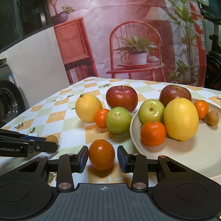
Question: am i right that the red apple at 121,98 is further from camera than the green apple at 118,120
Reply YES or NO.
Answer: YES

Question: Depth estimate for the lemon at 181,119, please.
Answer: 14.7 centimeters

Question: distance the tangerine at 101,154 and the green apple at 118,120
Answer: 7.3 centimeters

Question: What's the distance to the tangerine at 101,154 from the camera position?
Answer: 13.4 centimeters

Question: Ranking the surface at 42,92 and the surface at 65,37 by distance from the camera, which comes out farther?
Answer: the surface at 42,92

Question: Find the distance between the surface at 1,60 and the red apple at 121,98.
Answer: 137.3 centimeters

